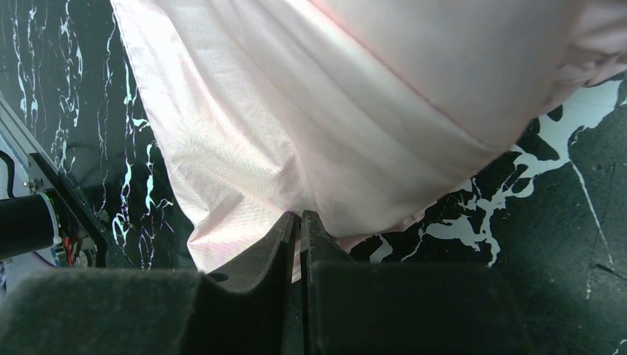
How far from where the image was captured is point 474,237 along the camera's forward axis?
0.369 feet

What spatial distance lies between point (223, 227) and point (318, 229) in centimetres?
8.1

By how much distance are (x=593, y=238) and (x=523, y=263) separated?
2.0 cm

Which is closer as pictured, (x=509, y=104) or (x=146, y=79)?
(x=509, y=104)

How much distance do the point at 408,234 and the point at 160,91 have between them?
170 millimetres

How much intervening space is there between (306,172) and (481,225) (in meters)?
0.074

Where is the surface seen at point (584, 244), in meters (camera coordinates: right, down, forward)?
(0.081, 0.019, 0.095)

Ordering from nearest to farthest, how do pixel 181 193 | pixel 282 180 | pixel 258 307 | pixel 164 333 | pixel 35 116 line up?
pixel 164 333 → pixel 258 307 → pixel 282 180 → pixel 181 193 → pixel 35 116

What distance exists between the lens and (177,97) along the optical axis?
19.0 centimetres

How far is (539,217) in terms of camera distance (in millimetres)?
100

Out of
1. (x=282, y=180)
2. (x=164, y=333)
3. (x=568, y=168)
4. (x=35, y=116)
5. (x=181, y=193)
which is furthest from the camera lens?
(x=35, y=116)

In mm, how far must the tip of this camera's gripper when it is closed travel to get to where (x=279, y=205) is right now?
13

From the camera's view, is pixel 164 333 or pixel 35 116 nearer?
pixel 164 333

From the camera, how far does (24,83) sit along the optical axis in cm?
37.8

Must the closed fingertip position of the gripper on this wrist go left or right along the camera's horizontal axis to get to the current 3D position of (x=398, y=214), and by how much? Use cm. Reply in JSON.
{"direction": "right", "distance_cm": 4.2}

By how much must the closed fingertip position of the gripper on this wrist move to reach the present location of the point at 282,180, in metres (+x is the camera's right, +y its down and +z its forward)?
(-0.007, -0.018, 0.002)

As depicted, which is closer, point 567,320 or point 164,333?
point 164,333

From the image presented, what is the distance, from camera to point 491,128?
103mm

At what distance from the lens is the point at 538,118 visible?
0.097 metres

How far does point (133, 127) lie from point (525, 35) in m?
0.248

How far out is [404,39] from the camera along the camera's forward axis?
0.107 meters

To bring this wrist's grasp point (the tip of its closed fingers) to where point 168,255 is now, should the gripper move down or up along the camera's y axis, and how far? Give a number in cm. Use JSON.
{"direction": "down", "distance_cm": 3.9}

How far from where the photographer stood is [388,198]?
127mm

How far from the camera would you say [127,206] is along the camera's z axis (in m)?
0.269

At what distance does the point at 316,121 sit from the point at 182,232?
144mm

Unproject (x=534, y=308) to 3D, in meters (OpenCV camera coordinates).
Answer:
(0.073, 0.042, 0.105)

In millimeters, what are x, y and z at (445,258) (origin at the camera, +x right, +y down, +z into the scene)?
(49, 29, 120)
